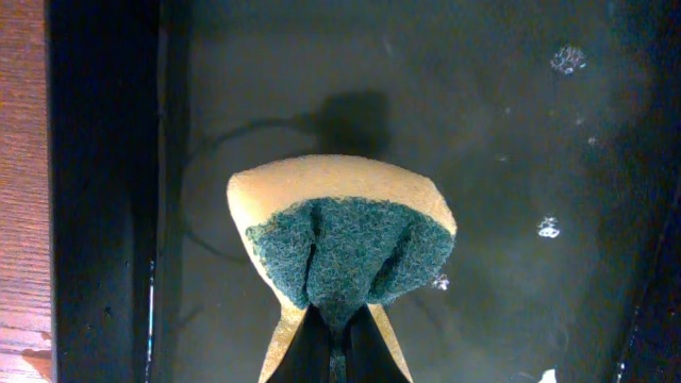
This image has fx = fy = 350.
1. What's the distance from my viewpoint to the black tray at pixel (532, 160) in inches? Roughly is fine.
5 in.
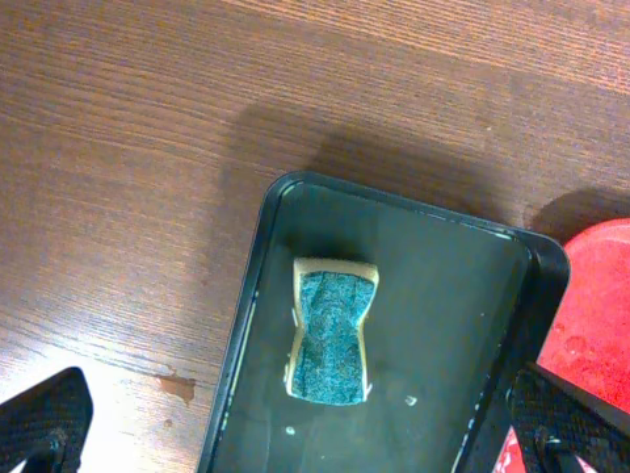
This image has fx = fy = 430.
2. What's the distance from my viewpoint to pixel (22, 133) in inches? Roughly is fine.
11 in.
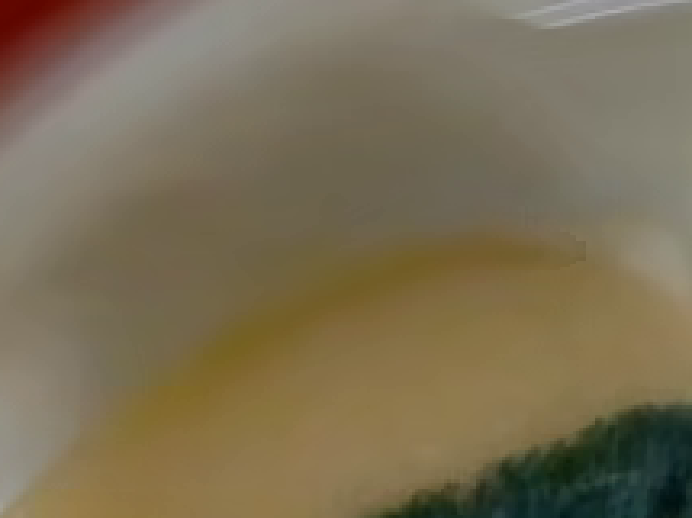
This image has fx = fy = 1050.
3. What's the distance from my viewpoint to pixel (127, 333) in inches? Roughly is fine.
4 in.
